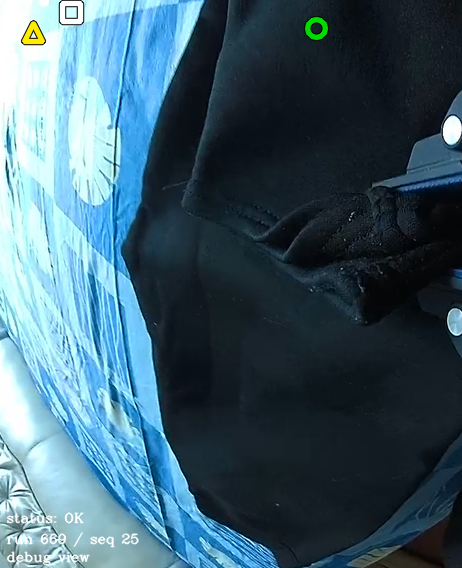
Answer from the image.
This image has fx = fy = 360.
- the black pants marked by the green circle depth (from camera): 11 cm
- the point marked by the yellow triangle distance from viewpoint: 42 cm
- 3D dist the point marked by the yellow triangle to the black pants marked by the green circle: 58 cm
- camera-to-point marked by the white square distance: 31 cm
